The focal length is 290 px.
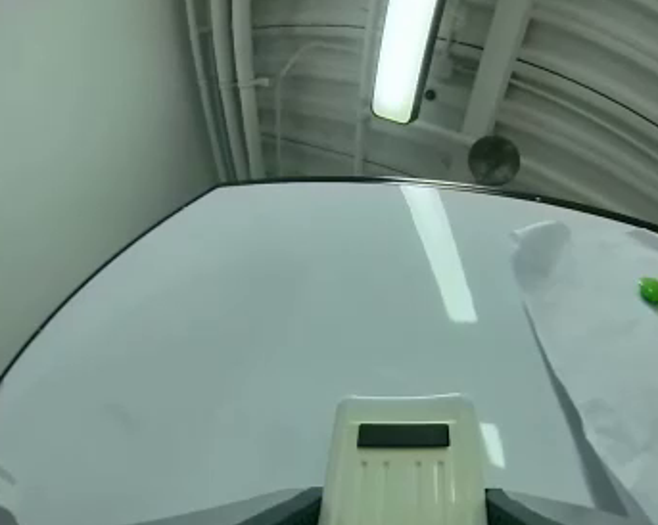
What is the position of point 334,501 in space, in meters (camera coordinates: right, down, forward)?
(-0.002, 0.083, 0.081)

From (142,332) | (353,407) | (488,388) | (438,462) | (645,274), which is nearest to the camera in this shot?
(438,462)

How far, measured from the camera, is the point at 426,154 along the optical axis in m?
1.519

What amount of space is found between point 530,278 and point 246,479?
0.230 metres

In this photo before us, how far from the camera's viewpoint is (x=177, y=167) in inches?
76.30

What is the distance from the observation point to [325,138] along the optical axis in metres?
1.896

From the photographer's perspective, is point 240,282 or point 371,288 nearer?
point 371,288

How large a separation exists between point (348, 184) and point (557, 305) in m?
0.345

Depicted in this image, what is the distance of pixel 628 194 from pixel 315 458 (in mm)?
1646

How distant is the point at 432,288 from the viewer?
0.204m

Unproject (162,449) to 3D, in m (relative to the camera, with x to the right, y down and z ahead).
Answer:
(-0.111, 0.106, 0.152)

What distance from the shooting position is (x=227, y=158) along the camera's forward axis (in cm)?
204.1

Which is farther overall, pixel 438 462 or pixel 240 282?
pixel 240 282

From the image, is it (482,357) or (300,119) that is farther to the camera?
(300,119)

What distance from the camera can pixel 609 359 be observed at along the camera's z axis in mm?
111

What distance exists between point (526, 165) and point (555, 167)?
0.137 metres

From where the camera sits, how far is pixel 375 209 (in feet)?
1.134

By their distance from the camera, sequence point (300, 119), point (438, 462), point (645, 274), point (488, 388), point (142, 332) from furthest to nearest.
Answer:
point (300, 119) > point (142, 332) > point (645, 274) > point (488, 388) > point (438, 462)

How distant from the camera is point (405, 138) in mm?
1548

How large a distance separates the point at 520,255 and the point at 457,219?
0.093 meters

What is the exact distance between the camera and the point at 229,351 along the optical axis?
8.10 inches

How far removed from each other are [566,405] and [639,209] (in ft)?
5.181

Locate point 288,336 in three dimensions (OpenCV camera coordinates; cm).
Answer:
(-2.9, 5.0, 20.1)
